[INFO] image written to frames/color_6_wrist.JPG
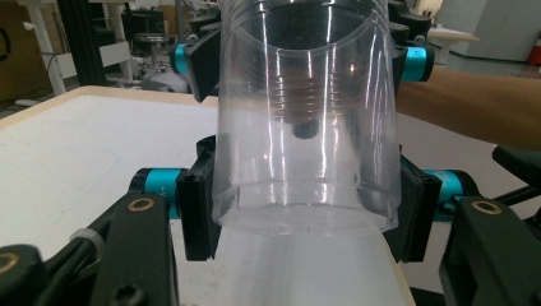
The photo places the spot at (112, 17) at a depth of 91 inches.
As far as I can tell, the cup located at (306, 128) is 3 inches from the camera.
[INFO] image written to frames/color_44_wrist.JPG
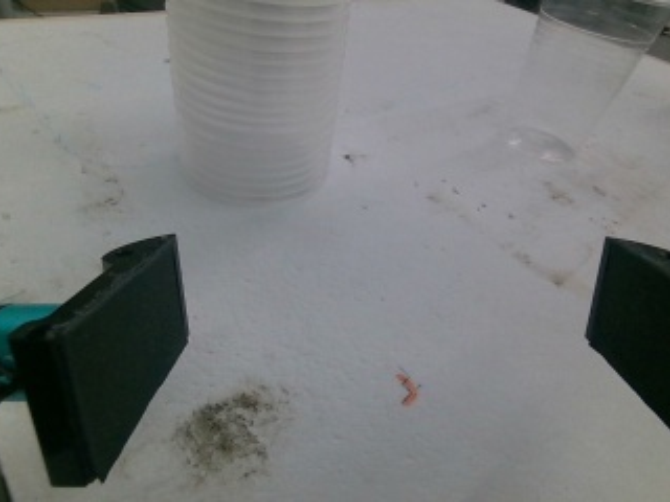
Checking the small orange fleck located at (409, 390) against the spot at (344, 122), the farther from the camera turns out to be the spot at (344, 122).
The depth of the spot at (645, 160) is 12 inches.
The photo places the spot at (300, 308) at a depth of 6 inches.
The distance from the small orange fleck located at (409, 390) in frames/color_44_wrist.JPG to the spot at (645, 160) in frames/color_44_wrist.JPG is 10 inches.
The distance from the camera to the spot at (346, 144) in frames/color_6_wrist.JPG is 3 inches.
